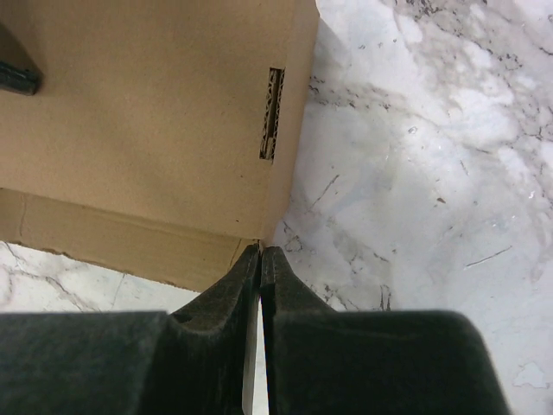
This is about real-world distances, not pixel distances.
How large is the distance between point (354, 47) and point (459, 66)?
0.149 ft

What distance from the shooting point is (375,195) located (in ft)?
0.542

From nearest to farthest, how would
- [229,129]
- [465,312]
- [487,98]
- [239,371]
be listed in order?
[239,371] → [229,129] → [487,98] → [465,312]

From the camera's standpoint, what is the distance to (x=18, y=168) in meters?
0.142

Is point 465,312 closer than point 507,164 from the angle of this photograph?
No

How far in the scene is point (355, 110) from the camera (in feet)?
0.517

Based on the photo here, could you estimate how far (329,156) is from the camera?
16.5 cm

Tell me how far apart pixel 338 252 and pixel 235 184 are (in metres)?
0.077

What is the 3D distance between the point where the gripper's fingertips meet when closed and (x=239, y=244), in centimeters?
1.1

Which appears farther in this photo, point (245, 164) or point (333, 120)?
point (333, 120)

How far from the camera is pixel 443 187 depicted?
0.158 m

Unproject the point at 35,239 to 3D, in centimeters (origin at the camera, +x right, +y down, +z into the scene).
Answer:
(-12.8, 1.6, 17.7)

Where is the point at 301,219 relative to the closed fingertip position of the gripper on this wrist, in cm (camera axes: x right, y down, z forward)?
(1.9, -1.3, 2.7)

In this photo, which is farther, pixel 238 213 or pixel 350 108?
pixel 350 108

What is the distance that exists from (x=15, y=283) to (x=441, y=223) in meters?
0.270

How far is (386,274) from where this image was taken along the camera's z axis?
0.174 meters

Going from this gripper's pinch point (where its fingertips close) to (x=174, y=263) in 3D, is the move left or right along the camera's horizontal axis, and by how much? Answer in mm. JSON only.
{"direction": "left", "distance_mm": 43}

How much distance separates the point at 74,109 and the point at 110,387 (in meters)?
0.131

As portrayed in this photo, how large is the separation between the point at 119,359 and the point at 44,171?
0.461ft

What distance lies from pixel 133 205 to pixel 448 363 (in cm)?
12.8

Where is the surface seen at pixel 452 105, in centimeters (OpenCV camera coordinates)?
(7.7, -4.5, 14.9)

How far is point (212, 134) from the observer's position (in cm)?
12.1

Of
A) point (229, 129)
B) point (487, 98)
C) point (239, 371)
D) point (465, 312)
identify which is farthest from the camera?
point (465, 312)

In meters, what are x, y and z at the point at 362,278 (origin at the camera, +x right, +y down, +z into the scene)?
(0.044, 0.036, 0.177)

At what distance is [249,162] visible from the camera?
0.120 m

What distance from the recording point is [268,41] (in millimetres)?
110

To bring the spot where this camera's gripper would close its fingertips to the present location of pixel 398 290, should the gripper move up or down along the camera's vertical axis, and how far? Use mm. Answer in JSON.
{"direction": "down", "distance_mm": 23}
